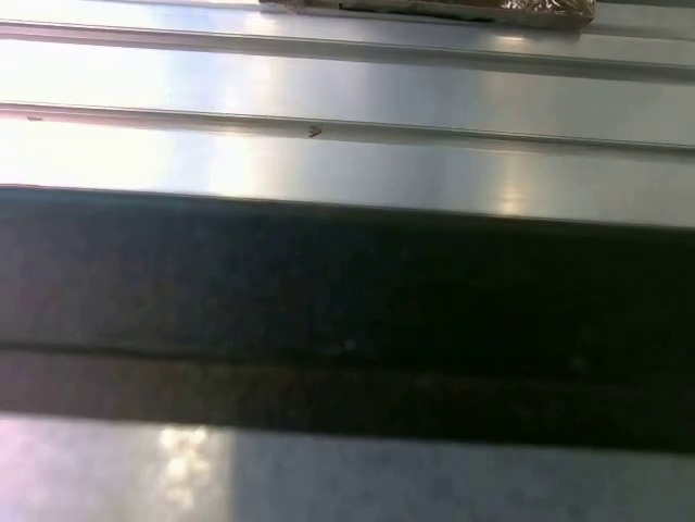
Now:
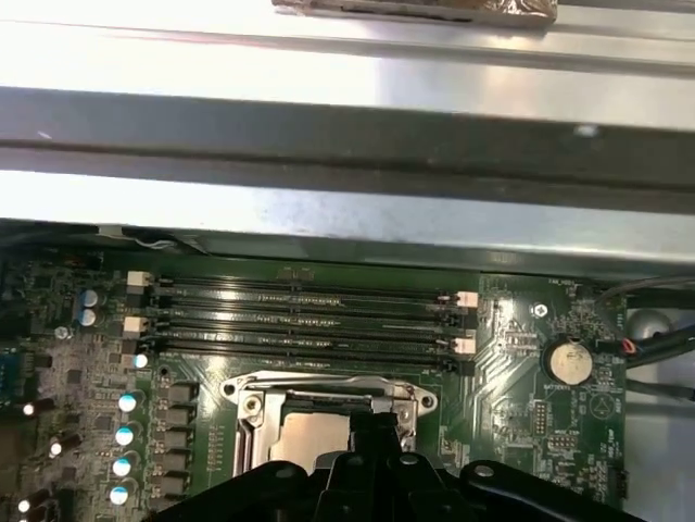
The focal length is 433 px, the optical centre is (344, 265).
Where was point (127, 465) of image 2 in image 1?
out of view
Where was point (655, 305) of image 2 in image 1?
out of view
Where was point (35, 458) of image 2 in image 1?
out of view
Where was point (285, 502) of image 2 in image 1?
out of view
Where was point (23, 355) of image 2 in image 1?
out of view
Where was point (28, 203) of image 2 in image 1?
out of view
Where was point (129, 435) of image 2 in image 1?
out of view
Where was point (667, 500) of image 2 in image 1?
out of view
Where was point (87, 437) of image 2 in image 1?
out of view
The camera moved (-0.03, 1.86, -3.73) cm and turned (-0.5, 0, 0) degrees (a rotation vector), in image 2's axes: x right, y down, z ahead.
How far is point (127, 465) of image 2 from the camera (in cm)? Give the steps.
In image 1: out of view, so can't triangulate
Depth by eye ≈ 19.4 cm
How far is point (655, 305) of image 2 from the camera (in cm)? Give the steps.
In image 1: out of view, so can't triangulate
Depth by eye ≈ 22.3 cm
